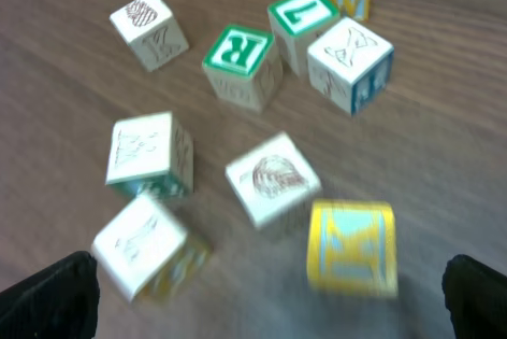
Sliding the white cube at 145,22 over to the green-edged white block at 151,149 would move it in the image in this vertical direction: down.
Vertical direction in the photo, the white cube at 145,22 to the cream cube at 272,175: down.
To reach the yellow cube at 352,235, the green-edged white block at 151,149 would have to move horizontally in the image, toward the right.
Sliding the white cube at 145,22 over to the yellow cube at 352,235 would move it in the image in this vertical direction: down.
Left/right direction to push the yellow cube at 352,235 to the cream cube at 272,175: left.
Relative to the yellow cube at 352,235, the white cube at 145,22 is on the left in the image.
